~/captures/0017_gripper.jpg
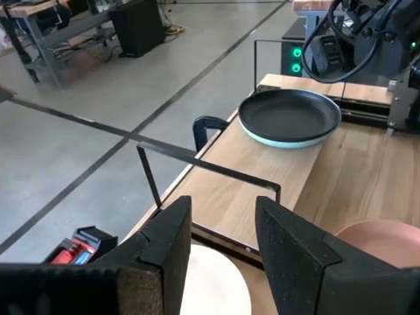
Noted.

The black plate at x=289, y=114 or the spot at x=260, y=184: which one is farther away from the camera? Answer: black plate at x=289, y=114
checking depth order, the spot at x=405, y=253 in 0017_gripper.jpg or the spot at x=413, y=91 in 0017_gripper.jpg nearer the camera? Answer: spot at x=405, y=253 in 0017_gripper.jpg
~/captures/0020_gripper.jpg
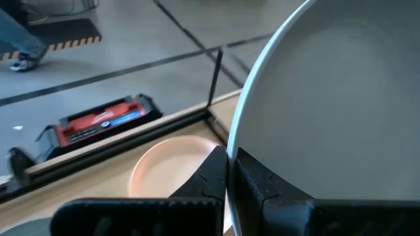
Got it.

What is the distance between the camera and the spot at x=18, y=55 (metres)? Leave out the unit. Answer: 1.85
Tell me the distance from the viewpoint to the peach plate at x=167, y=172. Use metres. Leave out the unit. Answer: 0.38
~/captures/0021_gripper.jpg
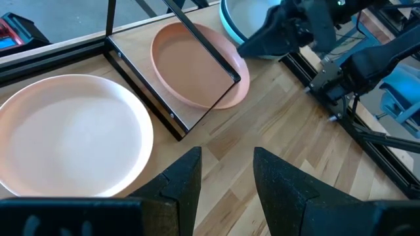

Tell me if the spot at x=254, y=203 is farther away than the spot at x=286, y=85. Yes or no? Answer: no
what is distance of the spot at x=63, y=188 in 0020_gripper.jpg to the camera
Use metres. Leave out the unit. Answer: 0.34
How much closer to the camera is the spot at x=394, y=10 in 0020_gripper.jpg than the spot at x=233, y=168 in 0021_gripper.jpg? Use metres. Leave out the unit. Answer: 0.26
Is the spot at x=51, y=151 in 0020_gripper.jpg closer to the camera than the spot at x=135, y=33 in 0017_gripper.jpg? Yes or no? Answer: yes
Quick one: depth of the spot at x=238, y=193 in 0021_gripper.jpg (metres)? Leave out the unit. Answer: 0.37
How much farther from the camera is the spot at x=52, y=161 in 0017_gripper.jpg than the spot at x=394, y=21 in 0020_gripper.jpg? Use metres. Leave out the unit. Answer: 2.12
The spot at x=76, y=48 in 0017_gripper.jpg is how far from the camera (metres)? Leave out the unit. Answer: 3.65
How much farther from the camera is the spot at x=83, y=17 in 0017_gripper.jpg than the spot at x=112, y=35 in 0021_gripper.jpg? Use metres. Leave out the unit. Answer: 3.17
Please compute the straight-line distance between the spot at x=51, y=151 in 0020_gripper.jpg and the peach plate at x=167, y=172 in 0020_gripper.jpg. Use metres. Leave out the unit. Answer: 0.75
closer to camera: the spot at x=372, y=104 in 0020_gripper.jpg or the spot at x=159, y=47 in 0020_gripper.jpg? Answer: spot at x=372, y=104 in 0020_gripper.jpg
